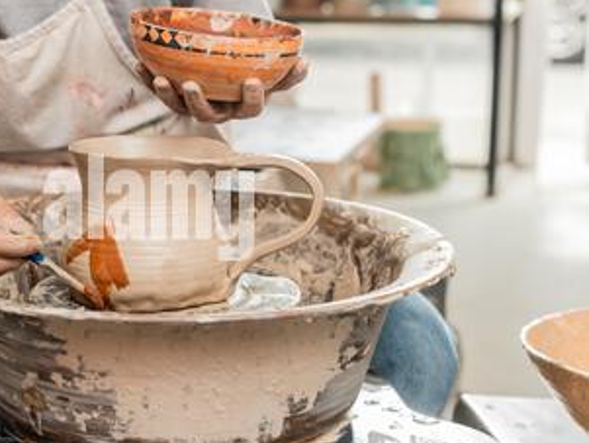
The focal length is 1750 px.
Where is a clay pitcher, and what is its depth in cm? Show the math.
Pixel: (171, 220)
Endpoints: (65, 244), (321, 200)
Size in the image = √((321 − 65)² + (244 − 200)²) = 260 px
Actual size ≈ 18.7 cm
Depth = focal length × actual size / size in the image = 1750 × 18.7 / 260 = 125.9 cm
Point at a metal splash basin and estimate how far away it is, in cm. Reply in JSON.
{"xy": [198, 347], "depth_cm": 116.8}
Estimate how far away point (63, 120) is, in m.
1.57
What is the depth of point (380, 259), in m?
1.35
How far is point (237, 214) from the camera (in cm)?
146.3
